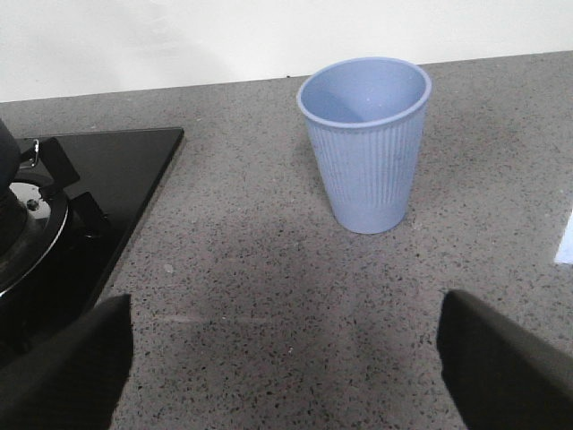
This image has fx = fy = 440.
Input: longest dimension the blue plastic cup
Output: 5 inches
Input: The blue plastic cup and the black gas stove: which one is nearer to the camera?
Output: the blue plastic cup
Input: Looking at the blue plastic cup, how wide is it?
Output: 3 inches
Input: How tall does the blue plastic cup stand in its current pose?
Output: 4 inches
